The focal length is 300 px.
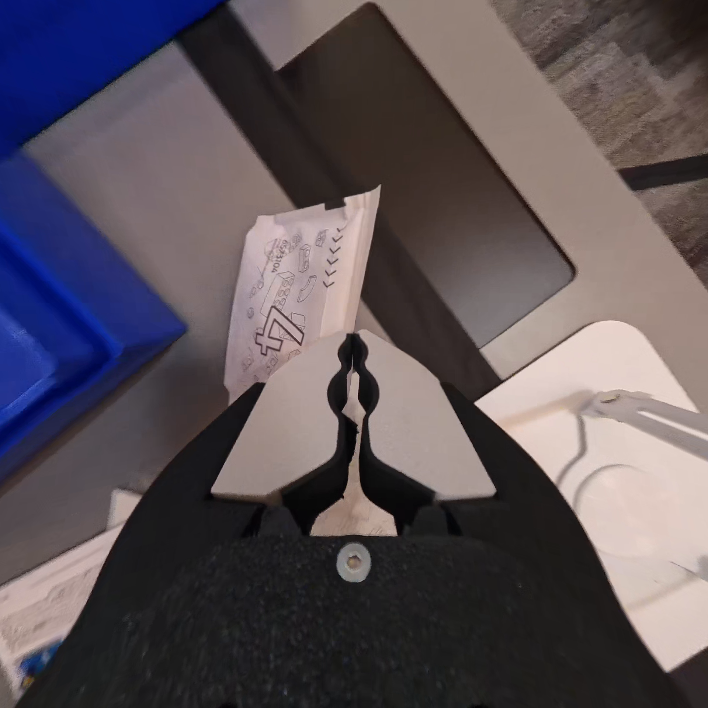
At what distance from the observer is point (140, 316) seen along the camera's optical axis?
0.570ft

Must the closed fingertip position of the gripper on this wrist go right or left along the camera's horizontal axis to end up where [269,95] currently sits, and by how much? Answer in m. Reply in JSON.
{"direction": "left", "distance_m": 0.063}

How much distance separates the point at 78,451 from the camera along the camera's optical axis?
0.222 meters

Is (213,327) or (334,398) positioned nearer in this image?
(334,398)

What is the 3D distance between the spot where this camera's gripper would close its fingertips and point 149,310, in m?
0.142

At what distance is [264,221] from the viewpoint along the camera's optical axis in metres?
0.208

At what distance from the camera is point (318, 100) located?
0.219 meters

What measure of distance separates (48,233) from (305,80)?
19.8 cm

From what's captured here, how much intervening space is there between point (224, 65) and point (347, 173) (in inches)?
4.88

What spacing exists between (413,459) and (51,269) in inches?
6.79

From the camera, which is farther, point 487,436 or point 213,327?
point 213,327

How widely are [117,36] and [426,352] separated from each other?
29.6cm

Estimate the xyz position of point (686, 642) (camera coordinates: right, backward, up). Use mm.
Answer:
(227, -203, -197)

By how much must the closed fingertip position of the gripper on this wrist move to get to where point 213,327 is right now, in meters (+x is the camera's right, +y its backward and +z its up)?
(-0.104, -0.076, 0.011)

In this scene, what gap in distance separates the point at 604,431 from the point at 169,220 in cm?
34.6

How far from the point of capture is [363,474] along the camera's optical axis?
7.7 cm

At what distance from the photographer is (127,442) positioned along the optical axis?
0.724ft

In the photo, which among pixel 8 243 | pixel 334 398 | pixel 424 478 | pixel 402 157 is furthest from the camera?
pixel 402 157

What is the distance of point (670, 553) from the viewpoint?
0.659 feet

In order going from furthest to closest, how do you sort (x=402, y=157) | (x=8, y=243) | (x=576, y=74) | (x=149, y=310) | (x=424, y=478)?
(x=576, y=74) > (x=402, y=157) > (x=149, y=310) > (x=8, y=243) > (x=424, y=478)

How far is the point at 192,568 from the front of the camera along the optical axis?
4.9 cm

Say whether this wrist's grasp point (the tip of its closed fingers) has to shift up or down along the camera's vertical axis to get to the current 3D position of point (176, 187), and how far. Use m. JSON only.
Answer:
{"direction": "up", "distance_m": 0.116}

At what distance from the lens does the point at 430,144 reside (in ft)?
0.710

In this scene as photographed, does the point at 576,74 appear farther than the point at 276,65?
Yes

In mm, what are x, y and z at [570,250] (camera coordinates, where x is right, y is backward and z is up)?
(155, -212, 74)

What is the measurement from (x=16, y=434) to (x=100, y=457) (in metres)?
0.123

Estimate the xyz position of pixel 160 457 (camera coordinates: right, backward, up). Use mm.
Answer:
(-143, -220, -77)
